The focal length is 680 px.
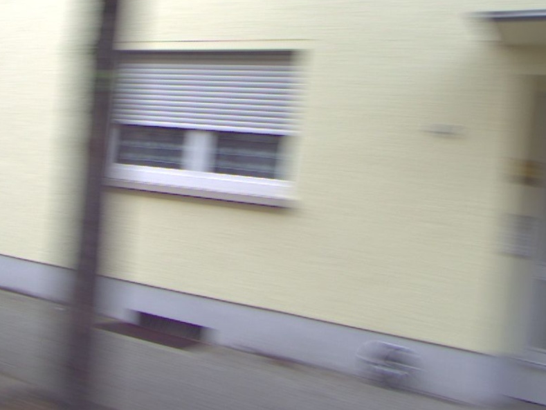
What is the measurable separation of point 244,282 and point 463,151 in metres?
2.34

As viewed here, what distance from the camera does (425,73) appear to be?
6.23 metres

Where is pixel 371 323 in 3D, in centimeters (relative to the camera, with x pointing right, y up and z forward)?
(86, -103, 629)

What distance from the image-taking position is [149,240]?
7.28 meters

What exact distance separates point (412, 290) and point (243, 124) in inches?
90.0

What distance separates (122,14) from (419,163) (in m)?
3.71

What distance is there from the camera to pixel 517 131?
5916mm

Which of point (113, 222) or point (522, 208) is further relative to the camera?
point (522, 208)

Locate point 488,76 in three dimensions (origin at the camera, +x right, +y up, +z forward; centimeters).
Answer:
(178, 103, 603)

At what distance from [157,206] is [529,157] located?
3.59 metres

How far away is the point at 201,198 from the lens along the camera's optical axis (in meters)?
7.01

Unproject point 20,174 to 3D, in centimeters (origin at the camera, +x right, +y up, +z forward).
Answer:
(-310, 36, 807)

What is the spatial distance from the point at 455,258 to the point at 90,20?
13.1ft

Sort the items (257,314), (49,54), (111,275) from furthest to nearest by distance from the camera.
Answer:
(49,54) > (257,314) > (111,275)

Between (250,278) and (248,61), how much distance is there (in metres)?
2.11

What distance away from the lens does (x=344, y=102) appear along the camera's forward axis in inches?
256

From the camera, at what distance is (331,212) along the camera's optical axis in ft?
21.3

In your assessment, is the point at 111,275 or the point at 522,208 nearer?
the point at 111,275

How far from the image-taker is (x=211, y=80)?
7173 mm

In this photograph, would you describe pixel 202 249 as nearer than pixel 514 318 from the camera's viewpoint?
No

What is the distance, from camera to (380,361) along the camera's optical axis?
6206mm

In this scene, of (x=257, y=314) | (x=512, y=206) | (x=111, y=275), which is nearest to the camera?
(x=111, y=275)

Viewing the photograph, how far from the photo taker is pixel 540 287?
6.21m
